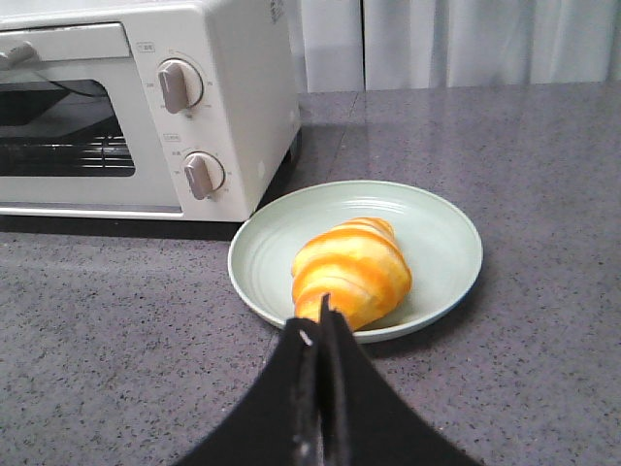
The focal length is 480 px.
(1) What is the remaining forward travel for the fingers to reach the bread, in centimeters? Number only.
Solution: 17.6
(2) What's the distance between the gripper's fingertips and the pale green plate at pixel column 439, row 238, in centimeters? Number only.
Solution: 30.1
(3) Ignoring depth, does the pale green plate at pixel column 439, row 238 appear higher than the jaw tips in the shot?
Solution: Yes.
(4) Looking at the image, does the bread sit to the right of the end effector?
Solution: Yes.
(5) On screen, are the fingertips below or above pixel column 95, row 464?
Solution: Above.
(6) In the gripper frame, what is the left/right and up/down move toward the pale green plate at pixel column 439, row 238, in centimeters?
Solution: right: 10.4, down: 8.1
